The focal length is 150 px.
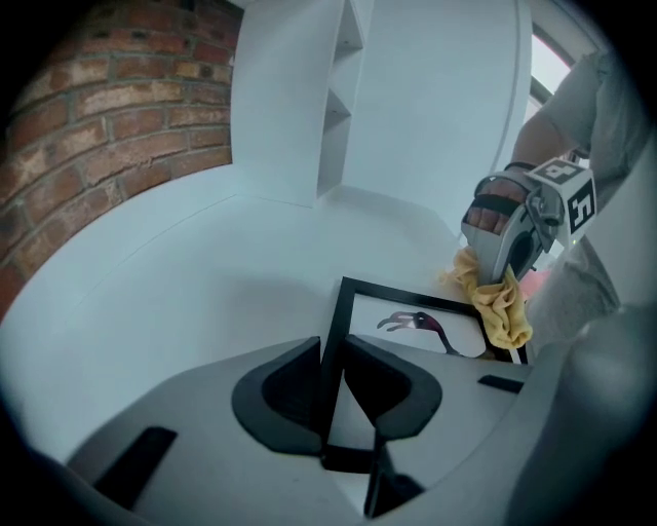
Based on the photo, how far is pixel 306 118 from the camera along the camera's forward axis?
22.7 cm

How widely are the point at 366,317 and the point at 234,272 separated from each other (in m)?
0.145

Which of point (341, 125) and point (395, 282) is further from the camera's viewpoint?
point (341, 125)

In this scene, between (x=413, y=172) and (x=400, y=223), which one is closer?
(x=400, y=223)

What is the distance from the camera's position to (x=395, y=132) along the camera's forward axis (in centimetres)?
39.8

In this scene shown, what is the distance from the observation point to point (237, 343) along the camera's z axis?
9.9 cm

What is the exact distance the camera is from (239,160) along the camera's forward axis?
30.5 centimetres

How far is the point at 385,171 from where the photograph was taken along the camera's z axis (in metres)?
0.475

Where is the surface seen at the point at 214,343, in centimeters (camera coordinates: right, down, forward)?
(-8.9, 6.4, 9.5)

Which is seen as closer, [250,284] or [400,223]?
[250,284]

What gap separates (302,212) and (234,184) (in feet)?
0.710

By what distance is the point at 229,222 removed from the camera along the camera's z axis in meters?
0.242

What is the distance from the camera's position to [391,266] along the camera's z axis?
0.197 m

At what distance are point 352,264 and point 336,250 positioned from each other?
0.034 metres

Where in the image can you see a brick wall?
[92,144]

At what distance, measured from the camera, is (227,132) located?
31.6cm

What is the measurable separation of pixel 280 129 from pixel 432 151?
18.81 inches

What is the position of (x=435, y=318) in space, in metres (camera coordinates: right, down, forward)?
(0.108, 0.059, 0.135)
